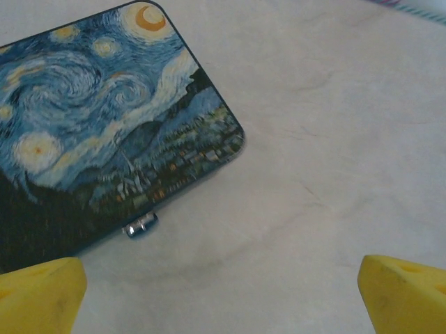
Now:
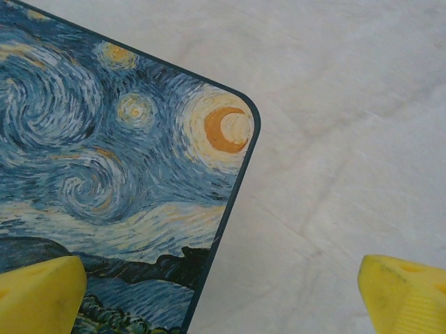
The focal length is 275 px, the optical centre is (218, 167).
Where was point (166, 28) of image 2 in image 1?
[350, 184]
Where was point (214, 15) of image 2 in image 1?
[382, 184]
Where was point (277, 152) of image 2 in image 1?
hidden
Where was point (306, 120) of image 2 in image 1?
hidden
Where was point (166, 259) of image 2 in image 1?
moved
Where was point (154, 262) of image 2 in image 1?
moved
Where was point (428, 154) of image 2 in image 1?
out of view
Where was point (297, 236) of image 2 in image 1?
out of view
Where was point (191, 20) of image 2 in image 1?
[367, 183]
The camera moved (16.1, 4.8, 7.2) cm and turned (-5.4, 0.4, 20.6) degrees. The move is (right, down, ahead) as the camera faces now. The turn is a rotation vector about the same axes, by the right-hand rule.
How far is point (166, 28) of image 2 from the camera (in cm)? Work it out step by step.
Same point in image 1: (350, 184)
Lens distortion: small
With the camera's turn undone = (350, 184) rotated by (5.4, -0.4, -20.6) degrees = (341, 111)
Parallax in x = 341 - 166 = 175 px
Pixels from centre = 341 - 218 = 123 px
Depth = (focal length * move right - pixels from centre * move ahead) / parallax = (275 * 16.1 - 123 * 7.2) / 175 = (4427.5 - 885.6) / 175 = 3541.9 / 175 = 20.2 cm
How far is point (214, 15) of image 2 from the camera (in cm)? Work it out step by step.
Same point in image 1: (382, 184)
Lens distortion: small
With the camera's turn undone = (382, 184) rotated by (5.4, -0.4, -20.6) degrees = (372, 100)
Parallax in x = 372 - 214 = 158 px
Pixels from centre = 372 - 218 = 154 px
Depth = (focal length * move right - pixels from centre * move ahead) / parallax = (275 * 16.1 - 154 * 7.2) / 158 = (4427.5 - 1108.8) / 158 = 3318.7 / 158 = 21.0 cm
